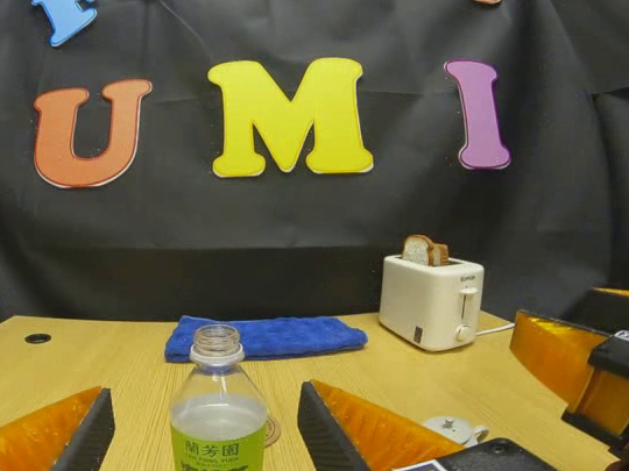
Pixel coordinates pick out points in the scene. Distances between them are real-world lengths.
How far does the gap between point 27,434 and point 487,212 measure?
28.82 inches

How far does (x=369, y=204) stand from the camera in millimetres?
628

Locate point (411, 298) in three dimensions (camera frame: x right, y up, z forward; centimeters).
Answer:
(14.6, -10.0, 51.9)

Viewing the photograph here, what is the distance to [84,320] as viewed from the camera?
54.8 centimetres

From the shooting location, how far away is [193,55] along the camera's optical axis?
1.909 ft

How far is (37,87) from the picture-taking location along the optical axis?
1.718 ft

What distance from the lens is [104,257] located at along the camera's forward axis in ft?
1.785

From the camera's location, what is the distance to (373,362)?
455 millimetres

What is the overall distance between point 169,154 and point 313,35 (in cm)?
38.6

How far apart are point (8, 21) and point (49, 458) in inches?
39.13

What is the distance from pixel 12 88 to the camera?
504 millimetres

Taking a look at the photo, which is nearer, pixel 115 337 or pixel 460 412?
pixel 460 412

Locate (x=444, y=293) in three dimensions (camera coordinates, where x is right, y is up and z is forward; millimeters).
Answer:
(179, -85, 471)

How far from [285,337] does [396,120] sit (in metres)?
0.459

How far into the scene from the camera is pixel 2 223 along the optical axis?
1.622 ft

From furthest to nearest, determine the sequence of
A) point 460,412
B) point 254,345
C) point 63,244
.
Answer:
point 63,244 → point 254,345 → point 460,412

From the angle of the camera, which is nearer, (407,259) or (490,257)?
(407,259)
